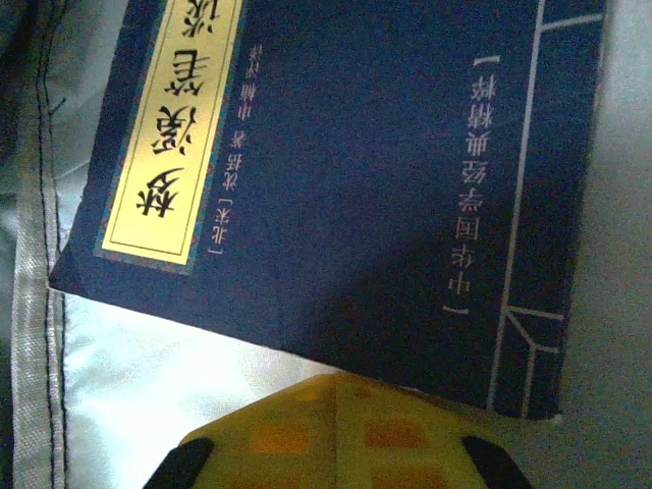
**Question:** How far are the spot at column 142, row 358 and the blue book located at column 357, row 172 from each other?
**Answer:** Between the spot at column 142, row 358 and the blue book located at column 357, row 172, the distance is 94 millimetres.

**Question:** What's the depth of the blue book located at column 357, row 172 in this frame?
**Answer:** Looking through the camera, the blue book located at column 357, row 172 is about 108 millimetres away.

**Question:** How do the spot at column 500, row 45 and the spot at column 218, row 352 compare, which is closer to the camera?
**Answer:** Of the two, the spot at column 500, row 45 and the spot at column 218, row 352, the one nearest the camera is the spot at column 500, row 45.

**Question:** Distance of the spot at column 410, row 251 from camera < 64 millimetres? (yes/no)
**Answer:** No

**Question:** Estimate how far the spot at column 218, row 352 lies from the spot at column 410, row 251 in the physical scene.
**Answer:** The spot at column 218, row 352 lies at a distance from the spot at column 410, row 251 of about 65 millimetres.

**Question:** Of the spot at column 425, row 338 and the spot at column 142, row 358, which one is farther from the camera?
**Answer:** As for the spot at column 142, row 358 and the spot at column 425, row 338, the farther away is the spot at column 142, row 358.

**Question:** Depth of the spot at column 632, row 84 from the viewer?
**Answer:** The spot at column 632, row 84 has a depth from the camera of 86 millimetres.

